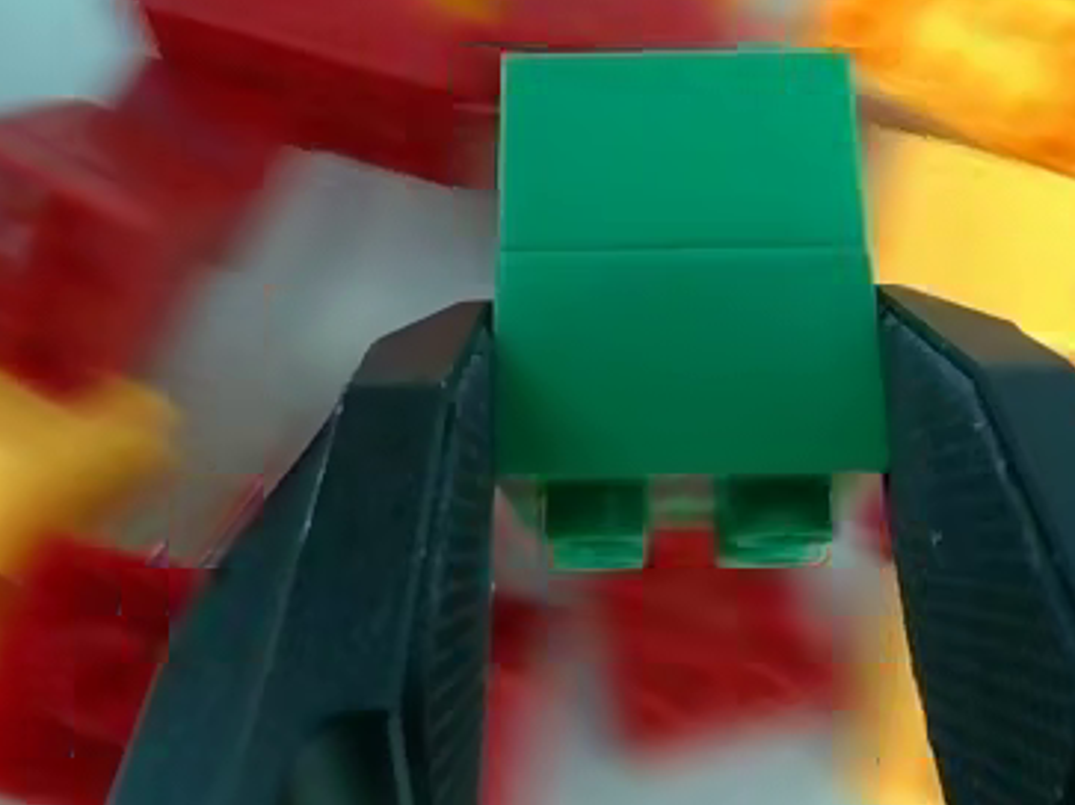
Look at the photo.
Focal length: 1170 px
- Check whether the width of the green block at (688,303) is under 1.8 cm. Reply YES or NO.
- NO
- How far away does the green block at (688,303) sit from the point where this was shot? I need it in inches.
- ~3.8 in
